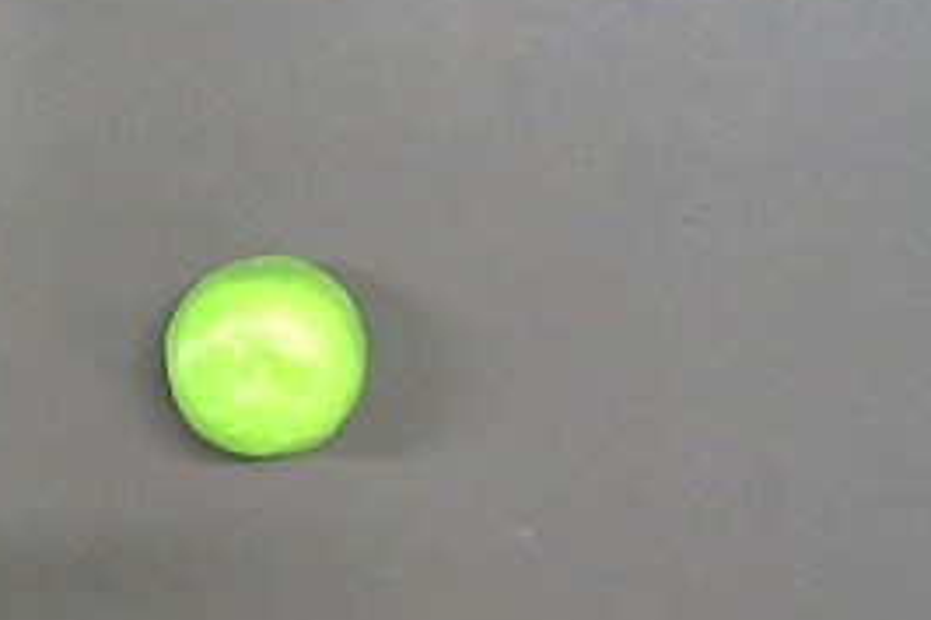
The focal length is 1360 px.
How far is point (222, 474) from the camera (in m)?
0.58
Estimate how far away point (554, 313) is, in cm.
56.5
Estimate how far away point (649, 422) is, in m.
0.57
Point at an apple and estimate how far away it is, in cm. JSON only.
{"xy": [267, 355], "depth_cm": 49.6}
